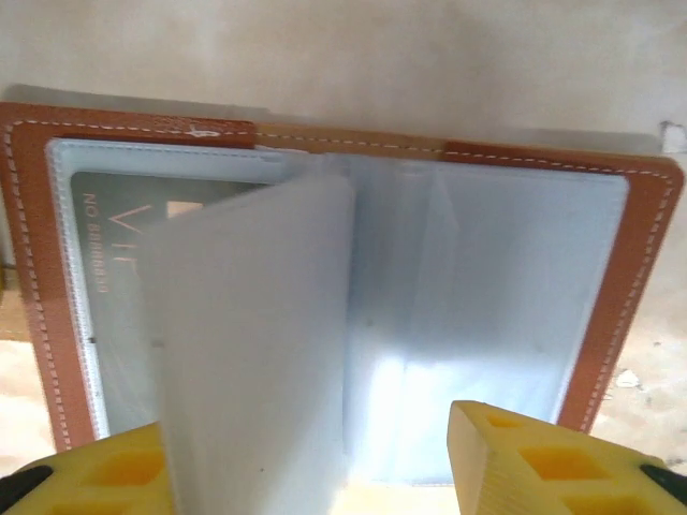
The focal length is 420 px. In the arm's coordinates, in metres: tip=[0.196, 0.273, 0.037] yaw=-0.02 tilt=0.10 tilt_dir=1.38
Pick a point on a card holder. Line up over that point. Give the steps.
Card holder: at (646, 248)
Spot straight below the gripper: (344, 362)
Offset right in the picture ≈ 0.083 m
Offset up in the picture ≈ 0.029 m
Picture right, in the arm's axes = (cos(yaw), sin(yaw)) = (cos(-0.02), sin(-0.02)) = (1.000, -0.020)
Picture up, in the arm's axes = (-sin(yaw), cos(yaw)) = (0.020, 1.000)
Move = offset right × picture right + offset up × picture up = 0.083 × (1.000, -0.020) + 0.029 × (0.020, 1.000) = (0.084, 0.027) m
New position = tip + move = (0.196, 0.273) + (0.084, 0.027) = (0.280, 0.300) m
Distance to move = √(0.084² + 0.027²) = 0.088 m
Lined up already (within 0.02 m)? 0.088 ≥ 0.02, so no
